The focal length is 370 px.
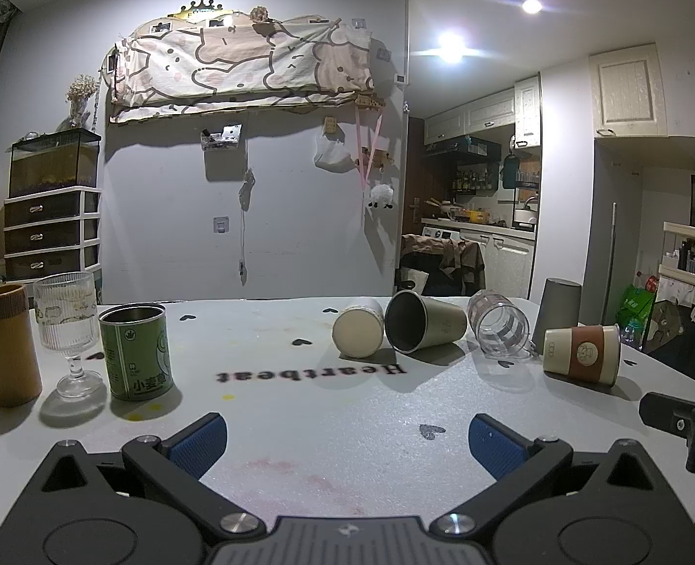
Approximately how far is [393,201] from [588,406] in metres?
1.09

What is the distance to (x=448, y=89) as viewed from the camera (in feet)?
7.83

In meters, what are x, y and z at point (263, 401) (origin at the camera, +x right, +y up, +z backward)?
(-0.079, -0.110, -0.323)

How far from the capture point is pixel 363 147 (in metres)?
1.24

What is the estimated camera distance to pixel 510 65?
1.75 meters

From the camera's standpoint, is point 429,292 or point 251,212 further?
point 429,292

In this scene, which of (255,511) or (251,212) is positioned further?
(251,212)

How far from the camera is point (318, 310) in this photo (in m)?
0.65

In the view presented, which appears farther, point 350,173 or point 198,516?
point 350,173

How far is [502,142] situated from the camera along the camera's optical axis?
2689 mm

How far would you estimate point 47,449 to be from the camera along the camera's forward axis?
0.648 feet

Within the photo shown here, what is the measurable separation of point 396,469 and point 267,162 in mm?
1139

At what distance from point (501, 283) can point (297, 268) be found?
1.50 metres

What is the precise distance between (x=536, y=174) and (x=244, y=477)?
234.8 cm

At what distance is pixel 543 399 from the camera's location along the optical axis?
343 mm

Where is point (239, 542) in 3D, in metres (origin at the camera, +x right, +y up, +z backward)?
(-0.019, -0.045, -0.051)

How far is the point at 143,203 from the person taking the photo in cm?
109.7
